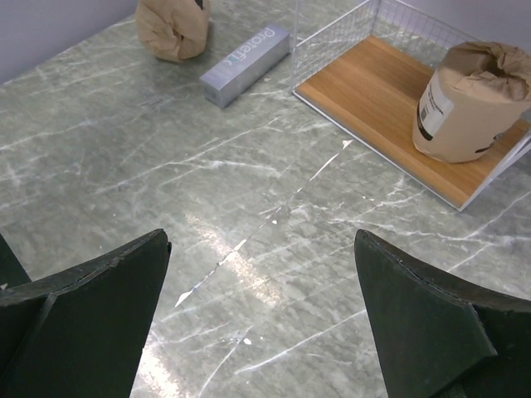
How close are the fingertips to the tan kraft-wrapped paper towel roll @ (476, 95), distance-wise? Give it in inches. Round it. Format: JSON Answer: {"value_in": 12}
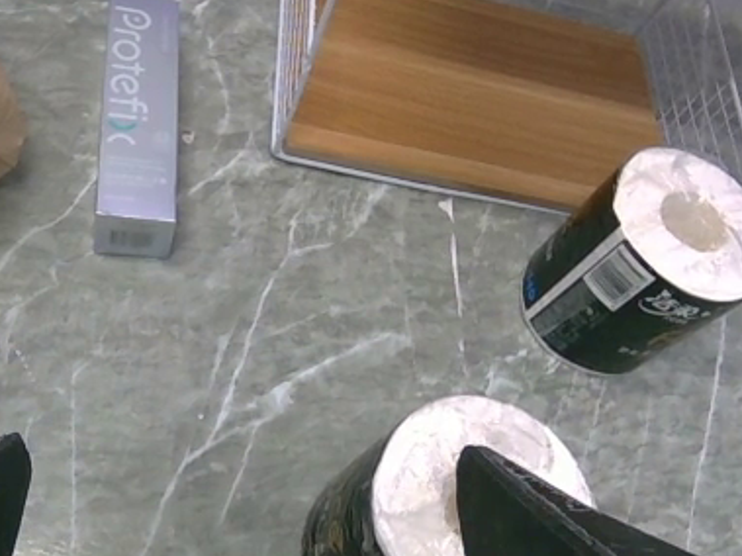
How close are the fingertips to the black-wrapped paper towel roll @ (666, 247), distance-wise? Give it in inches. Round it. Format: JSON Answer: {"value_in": 13}
